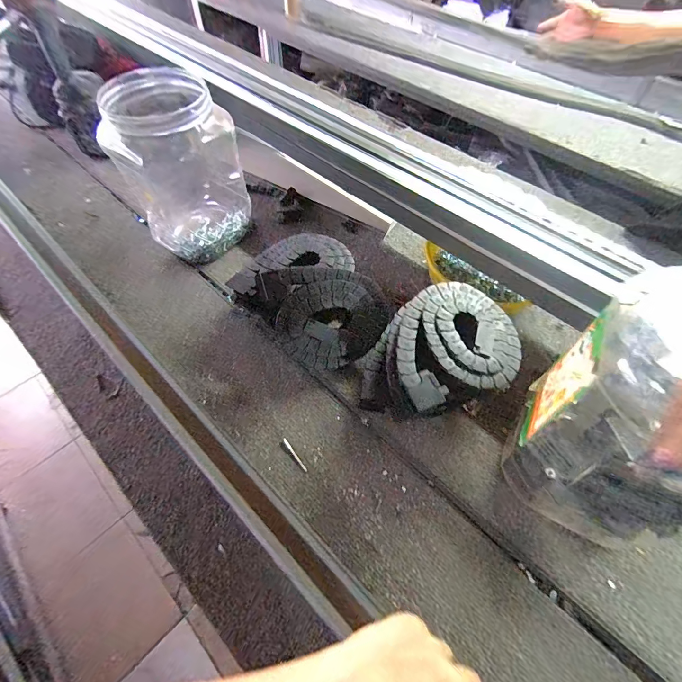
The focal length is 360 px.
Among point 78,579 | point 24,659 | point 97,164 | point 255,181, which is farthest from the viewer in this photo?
point 78,579

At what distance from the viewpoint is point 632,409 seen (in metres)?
0.288

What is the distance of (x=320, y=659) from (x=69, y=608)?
158.1 centimetres

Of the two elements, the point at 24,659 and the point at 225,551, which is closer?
the point at 225,551

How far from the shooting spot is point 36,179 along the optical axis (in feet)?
2.563

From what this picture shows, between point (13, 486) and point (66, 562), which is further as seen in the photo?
point (13, 486)

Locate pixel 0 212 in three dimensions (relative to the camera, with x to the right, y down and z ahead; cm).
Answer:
(-53.1, -20.0, 56.3)

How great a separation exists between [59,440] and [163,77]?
1.841 meters

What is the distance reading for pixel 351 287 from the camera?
18.59 inches

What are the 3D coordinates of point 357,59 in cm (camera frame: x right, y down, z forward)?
(8.0, -133.6, 171.5)

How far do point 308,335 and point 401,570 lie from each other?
28.5cm

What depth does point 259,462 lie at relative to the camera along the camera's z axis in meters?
0.440

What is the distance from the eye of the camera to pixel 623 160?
1109mm

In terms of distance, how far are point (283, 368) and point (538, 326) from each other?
39.2 centimetres

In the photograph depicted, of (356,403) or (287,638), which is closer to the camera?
(287,638)

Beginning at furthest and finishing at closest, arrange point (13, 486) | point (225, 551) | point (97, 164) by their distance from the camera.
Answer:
1. point (13, 486)
2. point (97, 164)
3. point (225, 551)

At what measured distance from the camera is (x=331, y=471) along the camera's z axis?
0.435 metres

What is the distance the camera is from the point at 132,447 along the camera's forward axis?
17.90 inches

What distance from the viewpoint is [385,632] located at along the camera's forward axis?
0.889 ft

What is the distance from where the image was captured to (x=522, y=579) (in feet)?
1.241

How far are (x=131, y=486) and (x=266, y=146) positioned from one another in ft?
2.172

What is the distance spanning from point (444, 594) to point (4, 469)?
216.1 cm

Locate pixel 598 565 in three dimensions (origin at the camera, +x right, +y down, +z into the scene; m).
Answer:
(0.273, 0.238, 0.383)
